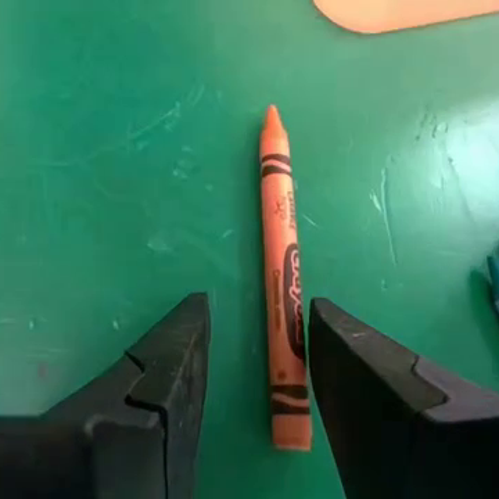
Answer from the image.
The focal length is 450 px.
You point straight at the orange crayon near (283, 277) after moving 0.3 cm right and 1.2 cm up.
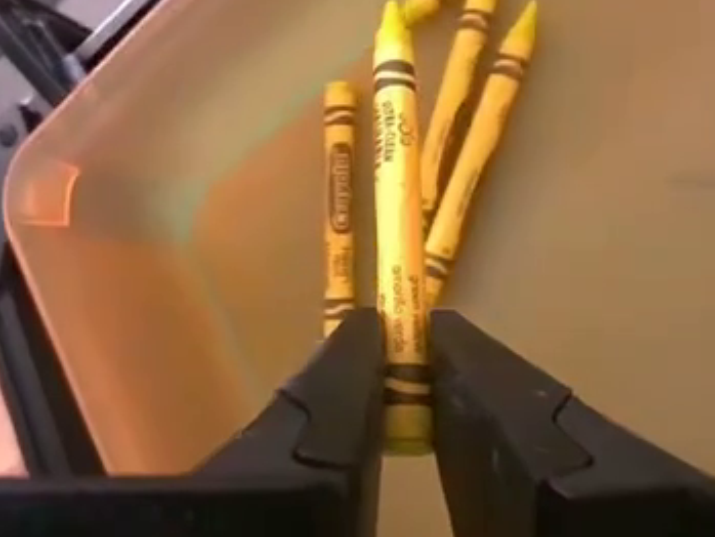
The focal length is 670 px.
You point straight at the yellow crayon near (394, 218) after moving 0.2 cm left and 1.9 cm up.
